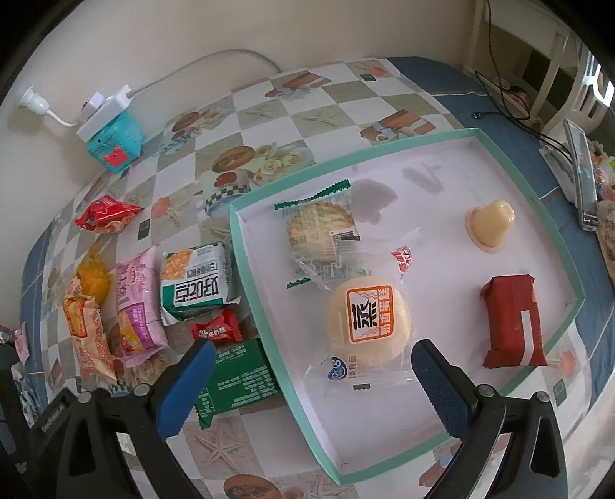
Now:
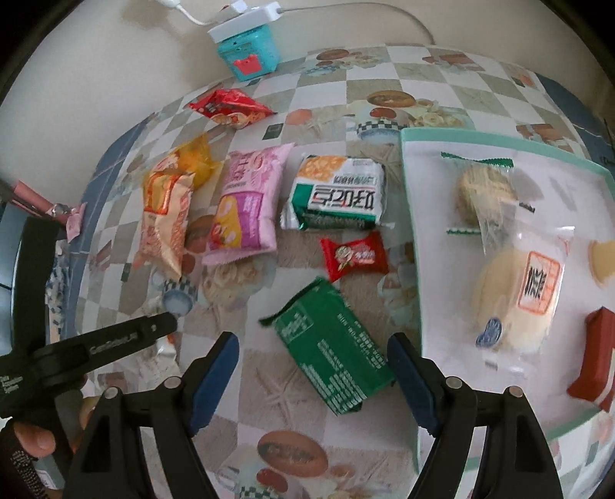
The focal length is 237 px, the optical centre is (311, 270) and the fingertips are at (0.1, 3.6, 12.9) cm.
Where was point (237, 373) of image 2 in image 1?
[184, 442]
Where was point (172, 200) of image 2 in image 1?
[86, 323]
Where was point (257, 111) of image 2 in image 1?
[127, 213]
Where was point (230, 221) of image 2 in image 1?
[129, 332]
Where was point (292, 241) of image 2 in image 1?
[180, 331]
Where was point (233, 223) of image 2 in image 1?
[131, 333]
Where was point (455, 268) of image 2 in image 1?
[304, 314]
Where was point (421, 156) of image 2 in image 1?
[260, 214]
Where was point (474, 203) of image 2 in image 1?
[302, 252]
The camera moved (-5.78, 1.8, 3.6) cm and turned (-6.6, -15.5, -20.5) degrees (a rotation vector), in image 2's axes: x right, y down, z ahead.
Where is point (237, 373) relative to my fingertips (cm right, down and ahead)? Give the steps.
In image 1: (184, 442)
Lens distortion: too large to triangulate
Depth by eye ≈ 15.7 cm
Right of the camera ≈ -5.5 cm
Down from the camera ≈ 7.6 cm
Offset = (right, down, depth) − fingertips = (-5.5, 7.6, 15.7) − (0.1, 3.6, 12.9) = (-5.6, 4.0, 2.8) cm
Would the fingertips close on that exact spot? no
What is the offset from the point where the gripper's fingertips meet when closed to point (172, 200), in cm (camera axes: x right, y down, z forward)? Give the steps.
In image 1: (86, 323)
Lens distortion: significant, but it mostly cancels in the depth
With the camera's turn undone = (86, 323) rotated by (6.6, 15.5, 20.5) degrees = (185, 232)
Parallax in y = 232 − 200 = 32 px
Pixels from centre = 232 − 270 = -38 px
Depth = (focal length × move down − pixels from centre × move ahead) ÷ parallax = (237 × 1.8 − (-38) × 3.6) ÷ 32 = (426.6 − (-136.8)) ÷ 32 = 563.4 ÷ 32 = 17.6 cm
Right of the camera ≈ -12.3 cm
Down from the camera ≈ -6.1 cm
Offset = (right, down, depth) − fingertips = (-12.3, -6.1, 17.6) − (0.1, 3.6, 12.9) = (-12.4, -9.7, 4.7) cm
Would the fingertips close on that exact spot? no
